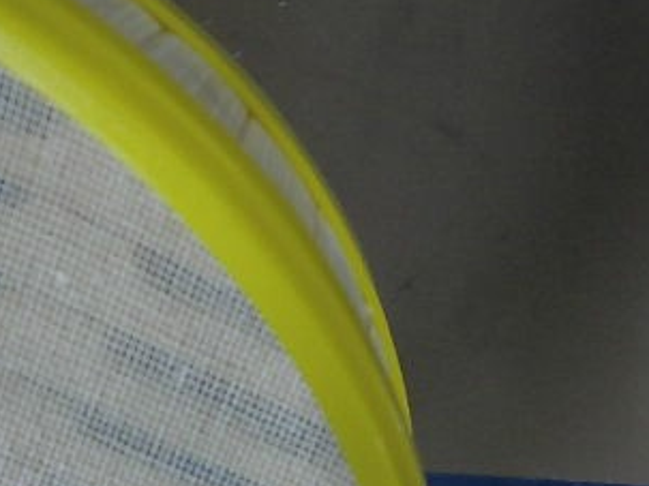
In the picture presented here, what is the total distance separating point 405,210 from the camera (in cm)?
29.5

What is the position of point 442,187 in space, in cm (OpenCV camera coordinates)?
(3.5, -1.6, 29.4)

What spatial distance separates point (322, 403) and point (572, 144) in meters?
0.20

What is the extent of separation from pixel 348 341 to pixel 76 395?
5.3 centimetres

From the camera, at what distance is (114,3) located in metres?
0.12

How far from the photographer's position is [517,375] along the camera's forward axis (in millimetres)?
311

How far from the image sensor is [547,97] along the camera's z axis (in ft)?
0.95

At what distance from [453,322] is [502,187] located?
0.145ft

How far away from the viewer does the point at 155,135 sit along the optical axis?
0.344 ft

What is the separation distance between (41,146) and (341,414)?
5.5 cm

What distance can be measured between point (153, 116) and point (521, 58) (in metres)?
0.20

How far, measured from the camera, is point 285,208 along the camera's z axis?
0.11 m

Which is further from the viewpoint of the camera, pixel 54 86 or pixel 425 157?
pixel 425 157

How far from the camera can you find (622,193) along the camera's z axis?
0.30 metres

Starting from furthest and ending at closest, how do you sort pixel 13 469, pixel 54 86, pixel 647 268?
pixel 647 268, pixel 13 469, pixel 54 86

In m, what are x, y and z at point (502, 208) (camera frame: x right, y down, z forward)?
(0.053, -0.010, 0.297)

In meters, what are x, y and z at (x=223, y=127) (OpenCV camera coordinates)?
(-0.011, -0.013, 0.111)

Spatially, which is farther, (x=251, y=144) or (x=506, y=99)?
(x=506, y=99)

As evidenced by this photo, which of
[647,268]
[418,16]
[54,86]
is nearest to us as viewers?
[54,86]

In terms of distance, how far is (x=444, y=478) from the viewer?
0.32m

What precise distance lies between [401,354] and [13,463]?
6.70 inches

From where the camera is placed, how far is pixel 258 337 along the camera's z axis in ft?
0.47
